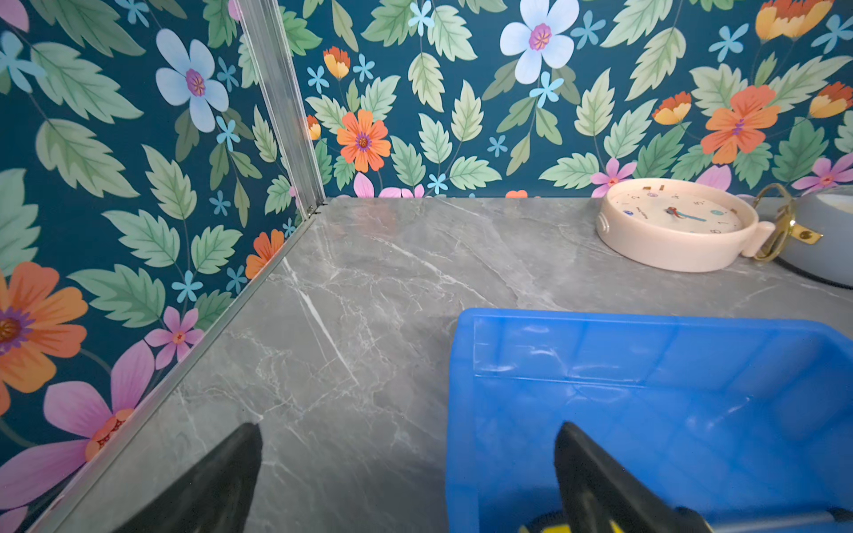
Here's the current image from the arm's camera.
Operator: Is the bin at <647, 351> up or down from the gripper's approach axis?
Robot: Down.
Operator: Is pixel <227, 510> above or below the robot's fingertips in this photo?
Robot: Below.
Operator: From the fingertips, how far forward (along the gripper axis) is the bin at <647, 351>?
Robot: About 78 mm.
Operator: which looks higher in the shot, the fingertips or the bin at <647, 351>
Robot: The bin at <647, 351>.
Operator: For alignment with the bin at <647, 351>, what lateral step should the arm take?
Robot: 147 mm to the right.
